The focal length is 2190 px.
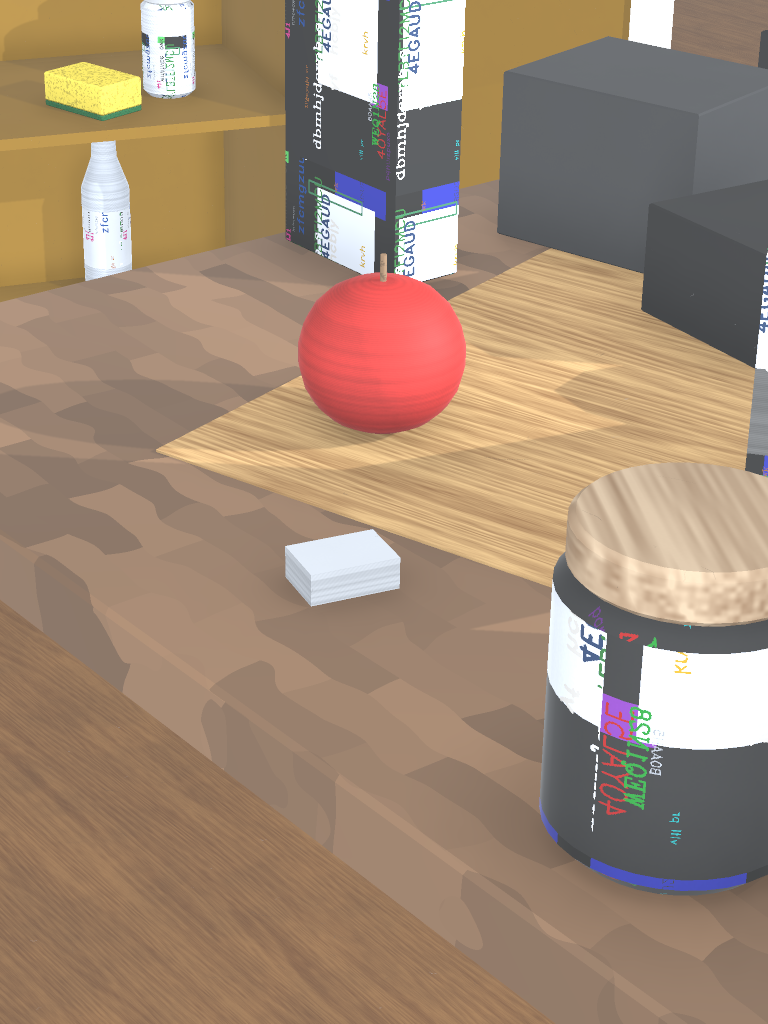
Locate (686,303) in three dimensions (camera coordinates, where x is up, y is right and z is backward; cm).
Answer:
(8.7, 12.7, -91.7)

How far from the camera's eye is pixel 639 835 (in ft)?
1.842

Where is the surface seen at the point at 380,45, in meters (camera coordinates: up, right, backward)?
(0.197, -0.001, -0.925)

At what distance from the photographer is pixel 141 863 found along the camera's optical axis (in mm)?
1726

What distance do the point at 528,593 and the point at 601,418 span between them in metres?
0.144

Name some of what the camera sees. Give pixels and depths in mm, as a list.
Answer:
- jar (661, 680): 540 mm

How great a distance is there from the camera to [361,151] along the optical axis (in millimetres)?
956

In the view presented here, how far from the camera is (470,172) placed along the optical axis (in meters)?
2.409

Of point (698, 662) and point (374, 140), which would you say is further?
point (374, 140)

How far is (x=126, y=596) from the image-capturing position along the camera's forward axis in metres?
0.713

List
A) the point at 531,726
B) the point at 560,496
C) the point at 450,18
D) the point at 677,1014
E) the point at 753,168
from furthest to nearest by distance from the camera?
the point at 753,168
the point at 450,18
the point at 560,496
the point at 531,726
the point at 677,1014

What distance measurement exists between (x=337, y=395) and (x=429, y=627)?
0.134 metres

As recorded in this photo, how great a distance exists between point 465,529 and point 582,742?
0.205m

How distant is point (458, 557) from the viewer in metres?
0.741

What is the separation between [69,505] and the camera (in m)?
0.771

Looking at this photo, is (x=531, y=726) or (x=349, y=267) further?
(x=349, y=267)

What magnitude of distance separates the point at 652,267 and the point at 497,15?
4.748ft

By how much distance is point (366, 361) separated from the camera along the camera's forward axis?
79.2 centimetres
